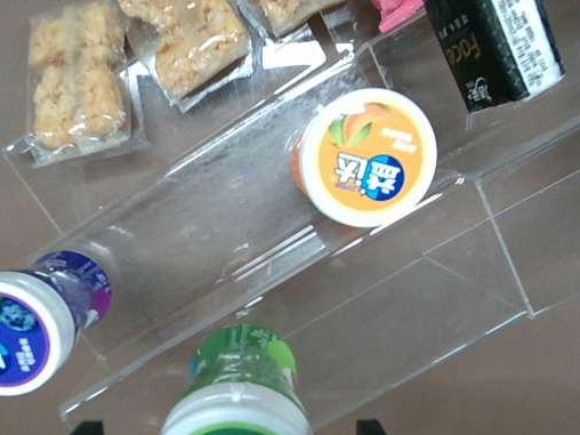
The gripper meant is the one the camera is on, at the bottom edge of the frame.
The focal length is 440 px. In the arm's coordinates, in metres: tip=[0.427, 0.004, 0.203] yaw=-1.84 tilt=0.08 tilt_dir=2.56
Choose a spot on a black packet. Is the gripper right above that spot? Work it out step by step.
Black packet: at (499, 46)
Going straight down, the gripper lands at: (234, 425)
Offset right in the picture ≈ 0.117 m
Offset up in the picture ≈ 0.141 m
Picture right, in the arm's axes = (cos(yaw), sin(yaw)) = (cos(-1.84), sin(-1.84)) = (-0.266, -0.964)
Picture up, in the arm's axes = (-sin(yaw), cos(yaw)) = (0.964, -0.266)
Move = offset right × picture right + offset up × picture up = 0.117 × (-0.266, -0.964) + 0.141 × (0.964, -0.266) = (0.105, -0.150) m
Goal = tip + move = (0.427, 0.004) + (0.105, -0.150) = (0.532, -0.146) m
Length of the move = √(0.105² + (-0.150)²) = 0.183 m
Lined up (within 0.02 m)? 0.183 ≥ 0.02, so no
